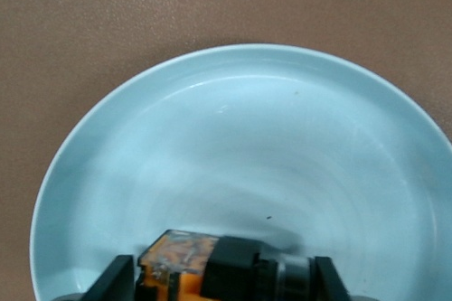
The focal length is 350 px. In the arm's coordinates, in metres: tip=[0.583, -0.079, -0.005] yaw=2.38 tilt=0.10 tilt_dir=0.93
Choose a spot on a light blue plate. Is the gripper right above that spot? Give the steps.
Light blue plate: pixel (283, 145)
Going straight down, the gripper lands at: (223, 280)
Error right in the picture ≈ 0.028 m
Error up in the picture ≈ 0.064 m
Picture right, in the arm's axes = (cos(yaw), sin(yaw)) = (cos(2.38), sin(2.38)) = (-0.724, 0.690)
Picture up, in the arm's axes = (-sin(yaw), cos(yaw)) = (-0.690, -0.724)
Move = error right × picture right + error up × picture up = 0.028 × (-0.724, 0.690) + 0.064 × (-0.690, -0.724) = (-0.064, -0.027) m
Goal = tip + move = (0.583, -0.079) + (-0.064, -0.027) = (0.519, -0.106) m
Distance to move = √((-0.064)² + (-0.027)²) = 0.069 m
Lined up (within 0.02 m)? 0.069 ≥ 0.02, so no
